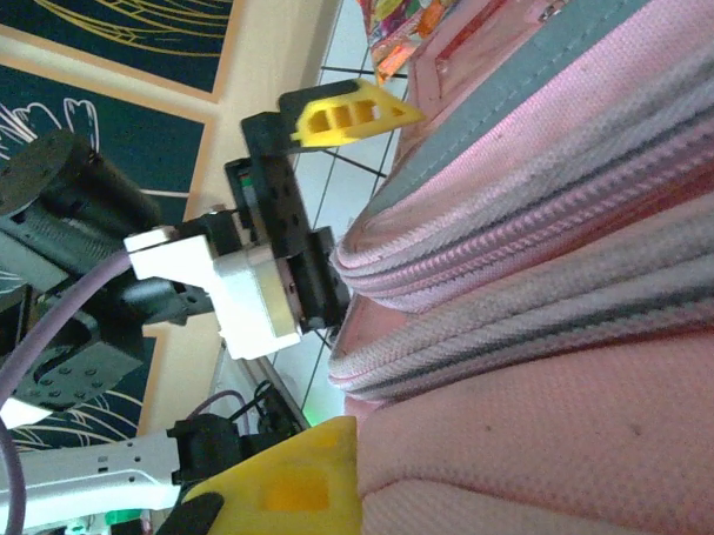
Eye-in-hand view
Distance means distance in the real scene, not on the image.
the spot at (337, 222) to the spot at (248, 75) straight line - 285 mm
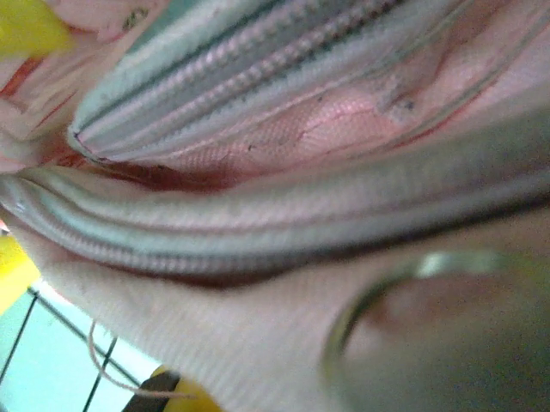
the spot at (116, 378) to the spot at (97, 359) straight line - 24 mm
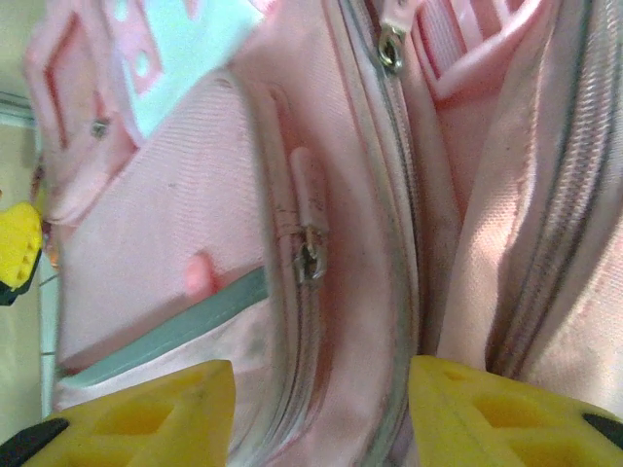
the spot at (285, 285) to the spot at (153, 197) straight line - 94 mm
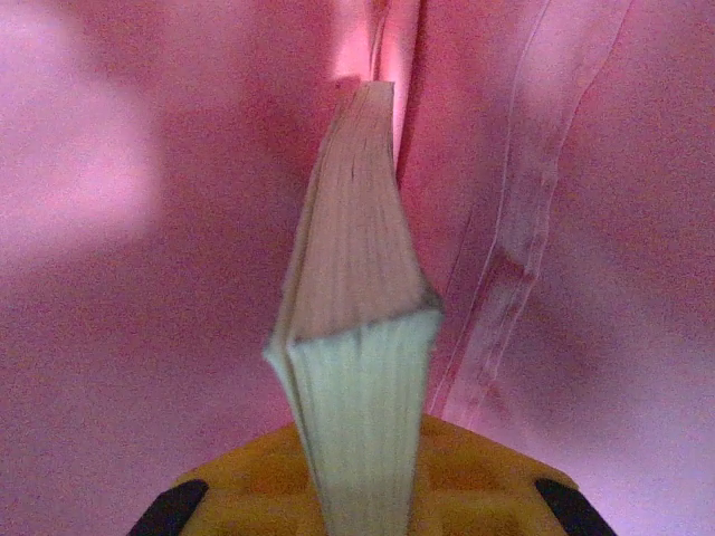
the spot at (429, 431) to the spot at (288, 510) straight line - 30 mm
